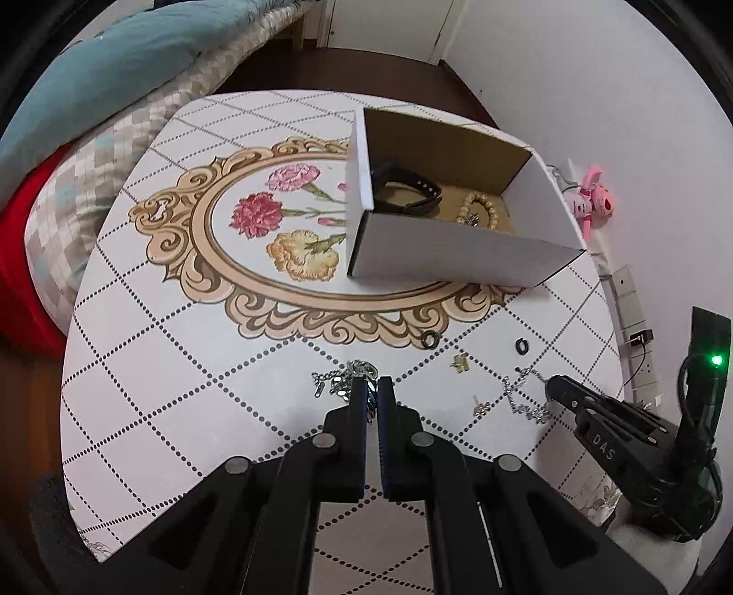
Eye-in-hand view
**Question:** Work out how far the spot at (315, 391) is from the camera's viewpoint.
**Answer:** Its depth is about 6.5 inches.

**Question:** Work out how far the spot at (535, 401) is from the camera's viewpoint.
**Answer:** Its depth is about 7.5 inches.

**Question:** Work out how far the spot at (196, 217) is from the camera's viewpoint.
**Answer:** Its depth is about 7.5 inches.

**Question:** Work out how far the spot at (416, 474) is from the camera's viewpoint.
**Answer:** Its depth is about 2.8 inches.

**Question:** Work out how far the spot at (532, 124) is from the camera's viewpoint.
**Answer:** Its depth is about 33.0 inches.

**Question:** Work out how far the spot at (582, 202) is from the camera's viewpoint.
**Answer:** Its depth is about 23.7 inches.

